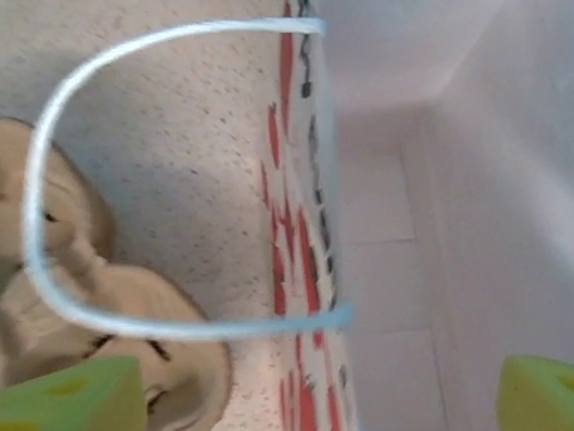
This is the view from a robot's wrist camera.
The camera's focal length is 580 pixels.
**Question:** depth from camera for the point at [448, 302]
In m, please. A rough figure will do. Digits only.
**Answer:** 0.40

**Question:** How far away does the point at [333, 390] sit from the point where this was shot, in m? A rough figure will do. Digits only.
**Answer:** 0.18

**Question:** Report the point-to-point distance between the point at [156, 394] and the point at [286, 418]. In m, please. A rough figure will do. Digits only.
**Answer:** 0.08

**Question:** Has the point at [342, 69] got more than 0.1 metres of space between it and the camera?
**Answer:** Yep

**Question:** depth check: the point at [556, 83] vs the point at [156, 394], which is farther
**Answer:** point at [156, 394]

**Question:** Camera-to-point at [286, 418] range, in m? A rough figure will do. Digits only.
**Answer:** 0.35

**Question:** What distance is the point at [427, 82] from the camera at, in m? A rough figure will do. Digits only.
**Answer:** 0.33

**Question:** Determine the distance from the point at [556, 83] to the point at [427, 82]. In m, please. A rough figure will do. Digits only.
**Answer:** 0.12

